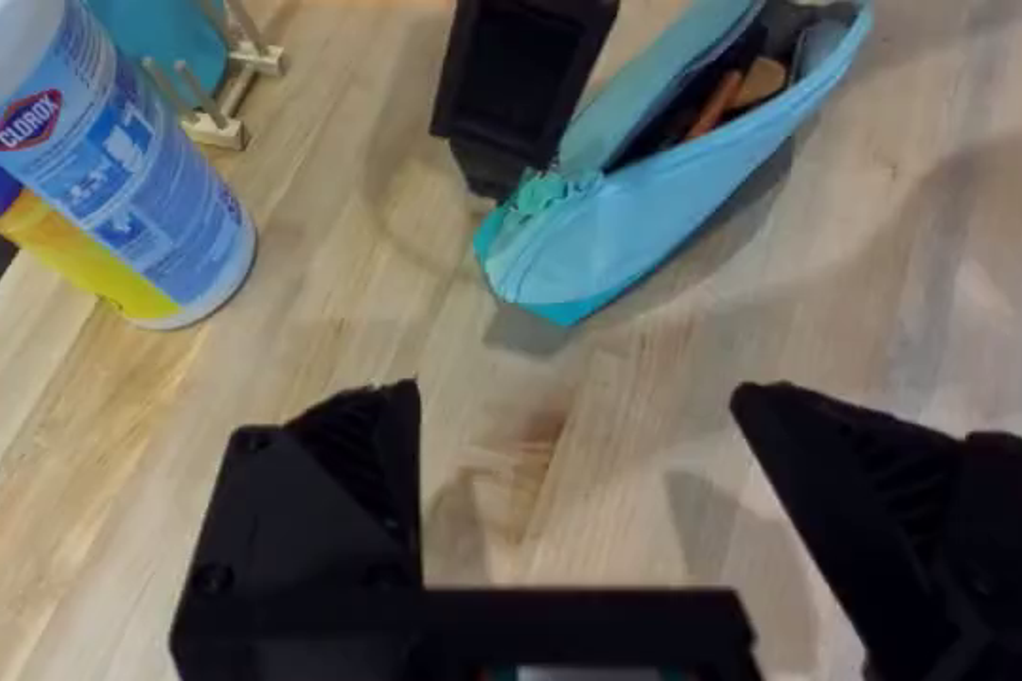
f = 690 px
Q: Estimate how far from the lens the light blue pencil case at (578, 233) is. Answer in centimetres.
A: 33.2 cm
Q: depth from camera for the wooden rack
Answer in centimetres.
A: 47.2 cm
